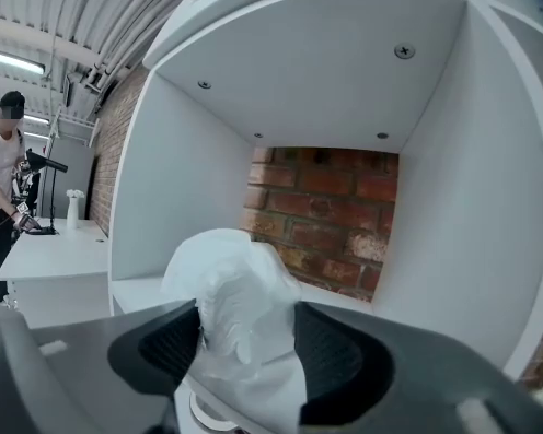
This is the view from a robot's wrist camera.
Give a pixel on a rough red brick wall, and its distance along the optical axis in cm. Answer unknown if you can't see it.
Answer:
[322, 207], 34.7cm
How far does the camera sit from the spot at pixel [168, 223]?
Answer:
17.6cm
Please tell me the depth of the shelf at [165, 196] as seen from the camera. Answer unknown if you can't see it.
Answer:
16.8cm
